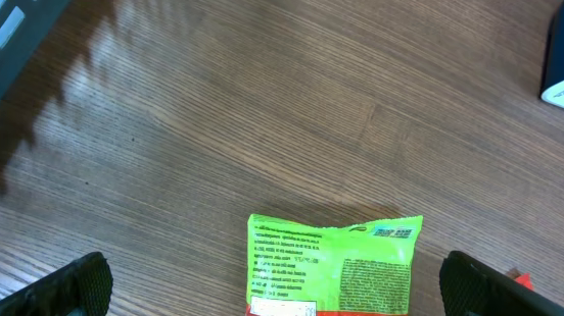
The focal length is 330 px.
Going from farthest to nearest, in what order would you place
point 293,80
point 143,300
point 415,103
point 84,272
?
point 415,103, point 293,80, point 143,300, point 84,272

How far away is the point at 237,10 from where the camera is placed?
0.905 feet

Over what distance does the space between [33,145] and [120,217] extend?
0.080m

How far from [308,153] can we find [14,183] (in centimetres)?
21.5

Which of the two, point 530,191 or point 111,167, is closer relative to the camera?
point 111,167

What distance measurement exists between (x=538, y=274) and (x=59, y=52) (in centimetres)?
44.8

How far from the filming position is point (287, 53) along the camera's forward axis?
0.280 m

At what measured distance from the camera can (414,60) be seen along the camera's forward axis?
304mm

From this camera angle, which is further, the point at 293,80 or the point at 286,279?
the point at 293,80

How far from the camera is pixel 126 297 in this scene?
0.235 m

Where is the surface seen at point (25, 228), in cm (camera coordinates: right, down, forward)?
(-17.9, 4.9, 22.7)

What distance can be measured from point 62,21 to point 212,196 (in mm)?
175

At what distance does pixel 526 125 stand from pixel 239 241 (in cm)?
29.4

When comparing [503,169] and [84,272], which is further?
[503,169]

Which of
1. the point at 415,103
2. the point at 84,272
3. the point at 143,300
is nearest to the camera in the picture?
the point at 84,272

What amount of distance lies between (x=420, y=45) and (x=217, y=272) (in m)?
0.268

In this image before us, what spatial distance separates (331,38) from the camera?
29.0cm

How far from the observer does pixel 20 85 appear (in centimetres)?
23.6

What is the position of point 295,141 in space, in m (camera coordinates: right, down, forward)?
(0.011, -0.014, 0.273)

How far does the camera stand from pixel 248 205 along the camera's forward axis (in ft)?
0.851

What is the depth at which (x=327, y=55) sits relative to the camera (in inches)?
11.32

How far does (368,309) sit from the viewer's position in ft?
0.815

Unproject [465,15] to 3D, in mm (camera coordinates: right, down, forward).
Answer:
(179, -140, 322)
